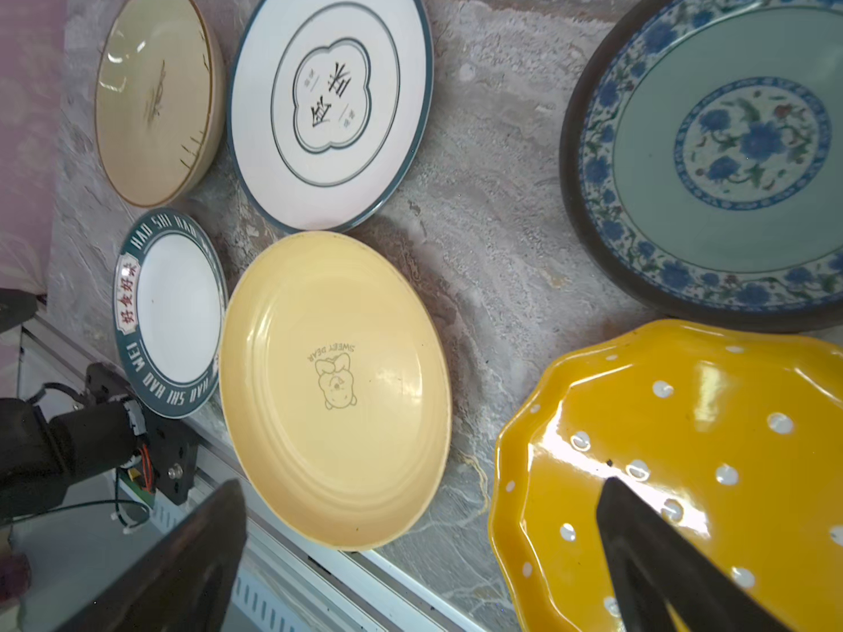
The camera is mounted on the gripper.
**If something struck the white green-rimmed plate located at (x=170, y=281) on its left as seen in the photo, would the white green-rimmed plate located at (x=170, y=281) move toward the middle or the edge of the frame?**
the middle

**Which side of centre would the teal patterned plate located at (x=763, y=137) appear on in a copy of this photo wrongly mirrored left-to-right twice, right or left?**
right

